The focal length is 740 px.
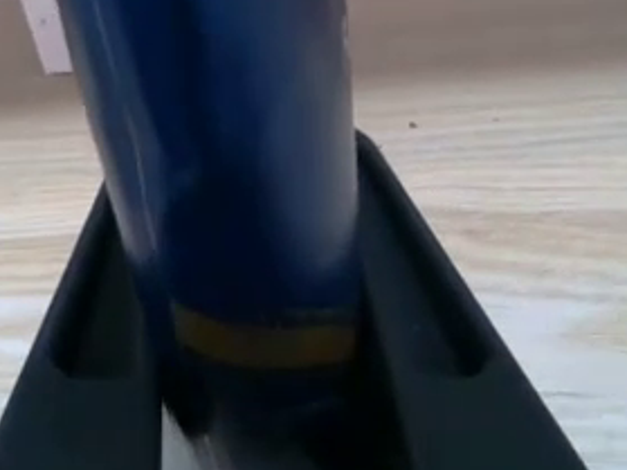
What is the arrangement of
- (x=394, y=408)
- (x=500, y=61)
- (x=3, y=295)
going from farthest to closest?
(x=500, y=61)
(x=3, y=295)
(x=394, y=408)

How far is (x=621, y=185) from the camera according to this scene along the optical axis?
0.811ft

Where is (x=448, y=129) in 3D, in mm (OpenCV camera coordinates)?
(47, -38, 273)

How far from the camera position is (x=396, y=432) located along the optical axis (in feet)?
0.25

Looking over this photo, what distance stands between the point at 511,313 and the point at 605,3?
17.4cm

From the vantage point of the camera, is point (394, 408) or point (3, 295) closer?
point (394, 408)

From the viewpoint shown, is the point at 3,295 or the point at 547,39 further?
the point at 547,39

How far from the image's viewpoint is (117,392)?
0.08 meters

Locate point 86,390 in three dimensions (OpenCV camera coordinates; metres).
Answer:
(-0.024, 0.016, 0.075)

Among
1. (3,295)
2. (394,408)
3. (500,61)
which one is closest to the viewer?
(394,408)

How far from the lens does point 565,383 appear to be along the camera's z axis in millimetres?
200

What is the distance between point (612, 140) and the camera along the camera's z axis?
10.31 inches

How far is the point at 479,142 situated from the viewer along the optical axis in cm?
26.7

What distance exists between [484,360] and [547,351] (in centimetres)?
13.0

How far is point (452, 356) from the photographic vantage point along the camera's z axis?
8.6cm

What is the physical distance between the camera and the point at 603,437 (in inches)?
7.45

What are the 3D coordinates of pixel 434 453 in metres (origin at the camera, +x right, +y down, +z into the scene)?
(0.011, 0.020, 0.073)

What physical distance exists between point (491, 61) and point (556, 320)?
12.7cm

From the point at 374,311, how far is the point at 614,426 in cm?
12.6

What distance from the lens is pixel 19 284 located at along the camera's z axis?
23.7 centimetres

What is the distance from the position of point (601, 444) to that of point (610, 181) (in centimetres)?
9.3

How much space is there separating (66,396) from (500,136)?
0.22 metres
